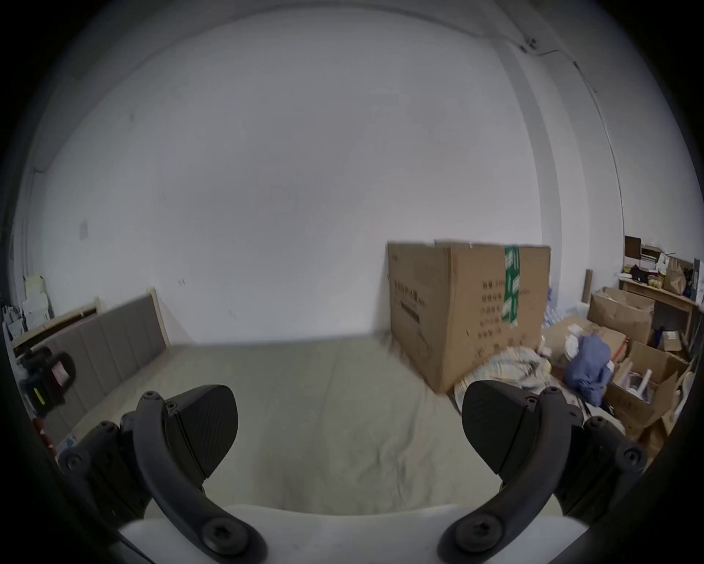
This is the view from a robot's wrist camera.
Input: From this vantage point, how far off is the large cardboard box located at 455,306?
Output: About 555 mm.
